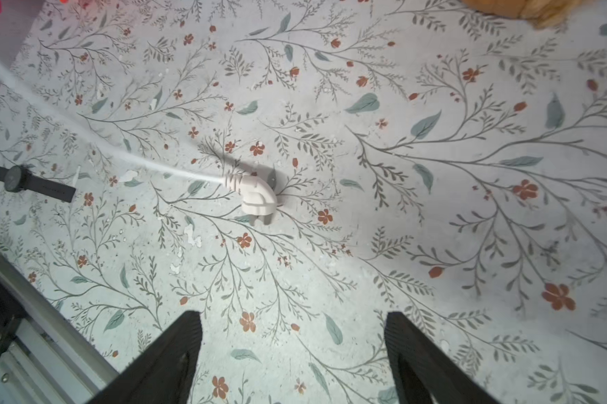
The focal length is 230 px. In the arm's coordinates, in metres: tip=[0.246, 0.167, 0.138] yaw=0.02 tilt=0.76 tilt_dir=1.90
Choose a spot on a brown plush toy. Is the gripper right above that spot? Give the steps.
Brown plush toy: pixel (544, 9)
Where the gripper would land: (332, 288)
Error right in the image ≈ 0.181 m
Error up in the image ≈ 0.208 m
Image right, in the arm's axes = (cos(yaw), sin(yaw)) = (cos(0.02), sin(0.02)) = (1.000, 0.020)
Image up, in the arm's axes = (-sin(yaw), cos(yaw)) = (-0.020, 1.000)
Move = error right × image right + error up × image up = 0.181 × (1.000, 0.020) + 0.208 × (-0.020, 1.000) = (0.177, 0.212) m
Goal = tip + move = (0.246, 0.167) + (0.177, 0.212) = (0.423, 0.379) m
Length of the move = √(0.177² + 0.212²) = 0.276 m
Lined up (within 0.02 m)? 0.276 ≥ 0.02, so no
